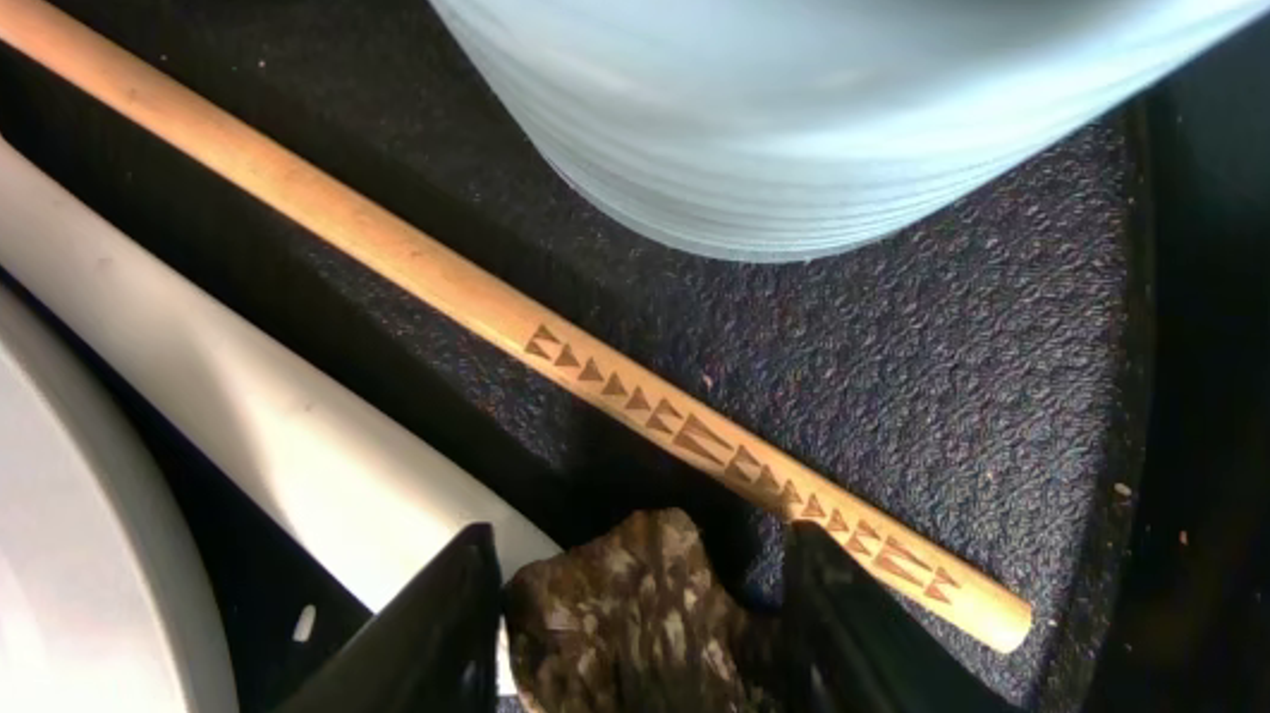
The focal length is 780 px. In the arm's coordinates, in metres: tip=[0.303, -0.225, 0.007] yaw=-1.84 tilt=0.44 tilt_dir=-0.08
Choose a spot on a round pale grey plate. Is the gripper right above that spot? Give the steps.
Round pale grey plate: pixel (3, 551)
Where the gripper would land: (642, 564)
Gap right in the image ≈ -0.096 m
Gap up in the image ≈ -0.007 m
Image right, in the arm's axes = (cos(yaw), sin(yaw)) = (cos(-1.84), sin(-1.84)) = (-0.266, -0.964)
Image up, in the arm's axes = (-sin(yaw), cos(yaw)) = (0.964, -0.266)
Move = gap right * image right + gap up * image up = -0.096 * (-0.266, -0.964) + (-0.007) * (0.964, -0.266) = (0.019, 0.094) m
New position = tip + move = (0.303, -0.225) + (0.019, 0.094) = (0.322, -0.131) m
Length of the move = sqrt(0.019^2 + 0.094^2) = 0.096 m
Lined up (within 0.02 m)? 0.096 >= 0.02, so no
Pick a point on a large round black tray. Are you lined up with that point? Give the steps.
Large round black tray: pixel (1008, 312)
Where the gripper would land: (642, 564)
Gap right in the image ≈ 0.047 m
Gap up in the image ≈ 0.030 m
Image right, in the arm's axes = (cos(yaw), sin(yaw)) = (cos(-1.84), sin(-1.84)) = (-0.266, -0.964)
Image up, in the arm's axes = (-sin(yaw), cos(yaw)) = (0.964, -0.266)
Move = gap right * image right + gap up * image up = 0.047 * (-0.266, -0.964) + 0.030 * (0.964, -0.266) = (0.016, -0.053) m
New position = tip + move = (0.303, -0.225) + (0.016, -0.053) = (0.319, -0.278) m
Length of the move = sqrt(0.016^2 + (-0.053)^2) = 0.055 m
Lined up (within 0.02 m)? 0.055 >= 0.02, so no
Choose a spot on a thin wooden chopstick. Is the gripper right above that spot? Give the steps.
Thin wooden chopstick: pixel (599, 374)
Where the gripper would land: (642, 564)
Gap right in the image ≈ -0.007 m
Gap up in the image ≈ 0.022 m
Image right, in the arm's axes = (cos(yaw), sin(yaw)) = (cos(-1.84), sin(-1.84)) = (-0.266, -0.964)
Image up, in the arm's axes = (-sin(yaw), cos(yaw)) = (0.964, -0.266)
Move = gap right * image right + gap up * image up = -0.007 * (-0.266, -0.964) + 0.022 * (0.964, -0.266) = (0.023, 0.001) m
New position = tip + move = (0.303, -0.225) + (0.023, 0.001) = (0.326, -0.224) m
Length of the move = sqrt(0.023^2 + 0.001^2) = 0.023 m
Lined up (within 0.02 m)? 0.023 >= 0.02, so no
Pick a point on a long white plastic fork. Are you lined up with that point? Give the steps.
Long white plastic fork: pixel (197, 407)
Where the gripper would land: (642, 564)
Gap right in the image ≈ -0.062 m
Gap up in the image ≈ 0.016 m
Image right, in the arm's axes = (cos(yaw), sin(yaw)) = (cos(-1.84), sin(-1.84)) = (-0.266, -0.964)
Image up, in the arm's axes = (-sin(yaw), cos(yaw)) = (0.964, -0.266)
Move = gap right * image right + gap up * image up = -0.062 * (-0.266, -0.964) + 0.016 * (0.964, -0.266) = (0.032, 0.056) m
New position = tip + move = (0.303, -0.225) + (0.032, 0.056) = (0.335, -0.169) m
Length of the move = sqrt(0.032^2 + 0.056^2) = 0.064 m
Lined up (within 0.02 m)? 0.064 >= 0.02, so no
